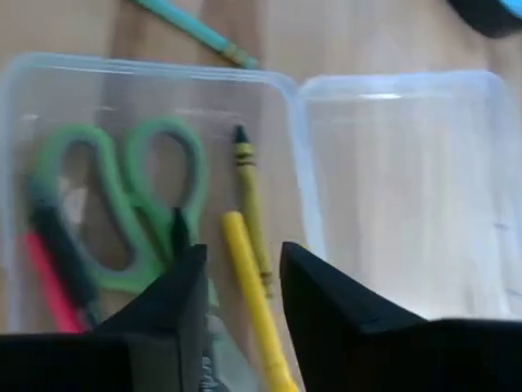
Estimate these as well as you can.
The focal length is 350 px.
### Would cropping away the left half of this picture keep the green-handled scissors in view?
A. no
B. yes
A.

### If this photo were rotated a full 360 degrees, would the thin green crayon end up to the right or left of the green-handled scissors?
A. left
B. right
B.

